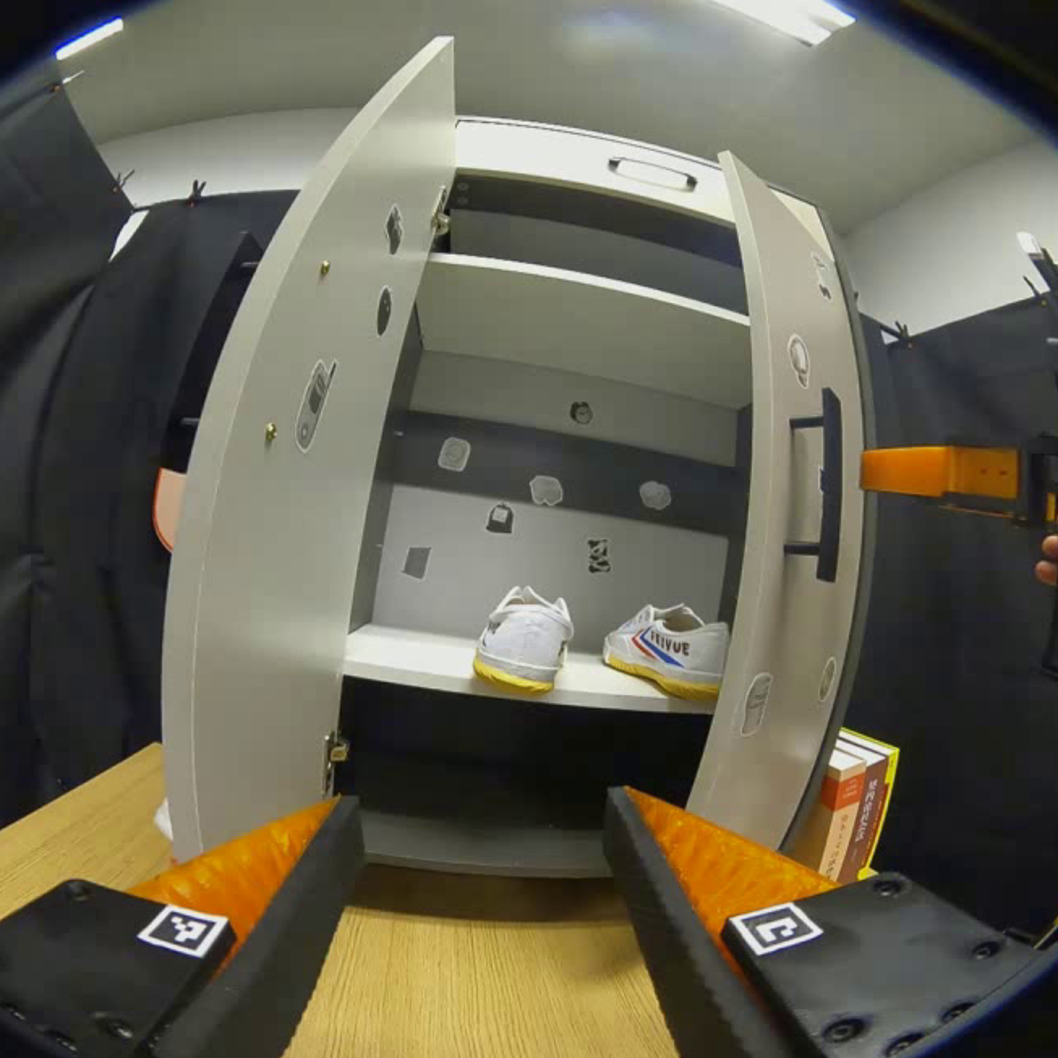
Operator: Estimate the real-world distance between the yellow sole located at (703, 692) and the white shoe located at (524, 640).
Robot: They're about 0.185 metres apart.
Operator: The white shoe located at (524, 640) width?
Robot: 0.068 metres wide.
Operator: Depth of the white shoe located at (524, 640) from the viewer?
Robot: Depth: 0.414 metres.
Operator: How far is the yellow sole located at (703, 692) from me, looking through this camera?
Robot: The yellow sole located at (703, 692) sits about 0.437 metres away.
